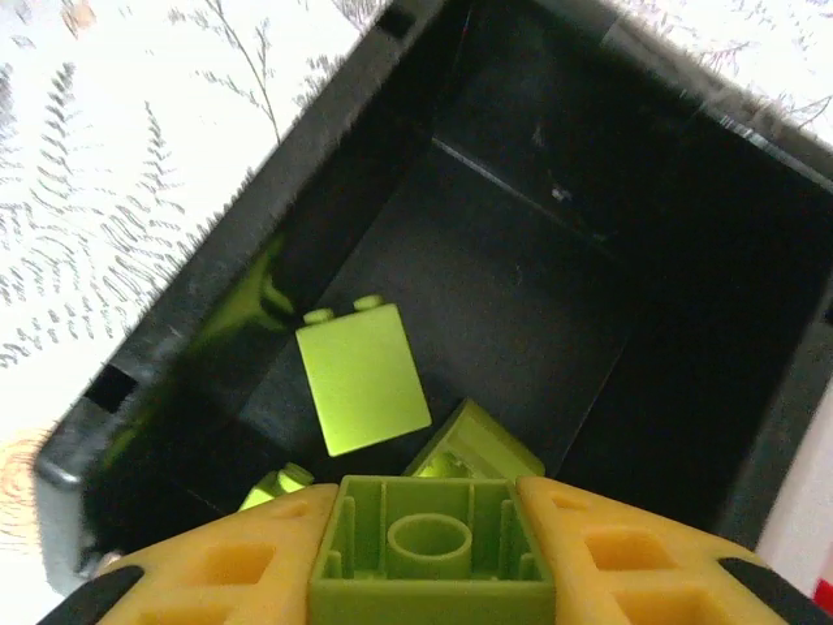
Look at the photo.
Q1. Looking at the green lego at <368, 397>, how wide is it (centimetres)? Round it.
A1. About 3cm.

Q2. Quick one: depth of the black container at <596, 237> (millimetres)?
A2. About 180mm.

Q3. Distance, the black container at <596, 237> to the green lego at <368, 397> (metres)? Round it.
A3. About 0.10m.

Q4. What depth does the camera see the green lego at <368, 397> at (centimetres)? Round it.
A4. About 15cm.

